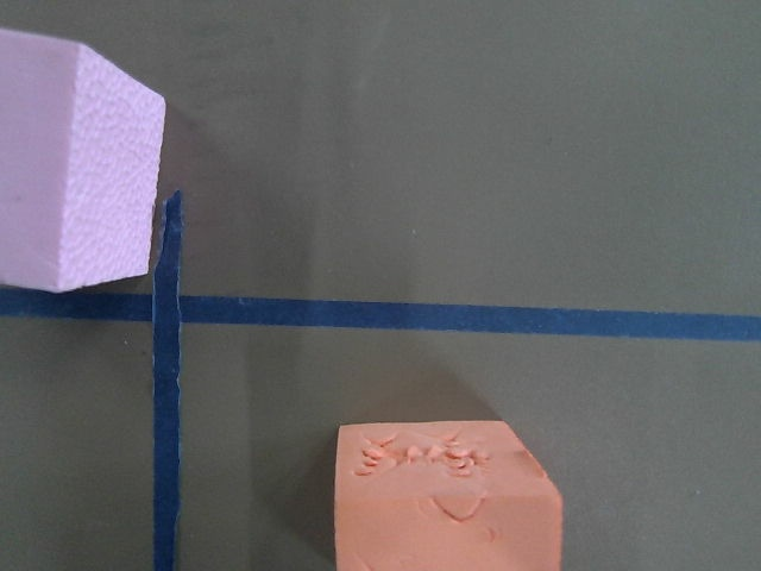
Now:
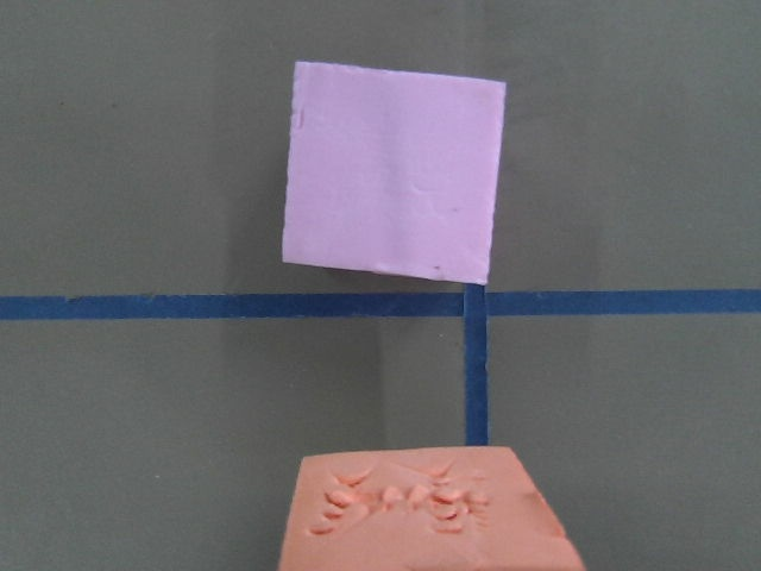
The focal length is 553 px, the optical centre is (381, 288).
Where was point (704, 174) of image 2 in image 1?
[431, 173]
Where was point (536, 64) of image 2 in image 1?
[238, 34]
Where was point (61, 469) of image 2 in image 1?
out of view
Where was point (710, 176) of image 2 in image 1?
[438, 176]
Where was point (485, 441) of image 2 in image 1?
[176, 465]
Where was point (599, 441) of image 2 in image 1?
[307, 468]
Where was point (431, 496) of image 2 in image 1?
moved
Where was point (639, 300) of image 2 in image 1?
[354, 312]
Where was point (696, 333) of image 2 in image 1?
[418, 352]
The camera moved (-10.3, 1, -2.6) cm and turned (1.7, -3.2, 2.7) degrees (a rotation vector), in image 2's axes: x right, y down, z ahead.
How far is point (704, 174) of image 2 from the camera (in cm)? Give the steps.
Match in image 1: (431, 173)
Lens distortion: small
With the camera's turn undone = (431, 173) rotated by (-1.7, 3.2, -2.7) degrees = (457, 186)
Shift in x = 457 - 704 = -247 px
Pixels from centre = 457 - 381 = 76 px
Depth = (focal length * move right - pixels from centre * move ahead) / shift = (553 * (-10.3) - 76 * (-2.6)) / (-247) = (-5695.9 - (-197.6)) / (-247) = -5498.3 / (-247) = 22.3 cm
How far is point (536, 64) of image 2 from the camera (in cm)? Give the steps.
Match in image 1: (238, 34)
Lens distortion: small
With the camera's turn undone = (238, 34) rotated by (-1.7, 3.2, -2.7) degrees = (261, 63)
Shift in x = 261 - 536 = -275 px
Pixels from centre = 261 - 381 = -120 px
Depth = (focal length * move right - pixels from centre * move ahead) / shift = (553 * (-10.3) - (-120) * (-2.6)) / (-275) = (-5695.9 - 312) / (-275) = -6007.9 / (-275) = 21.8 cm
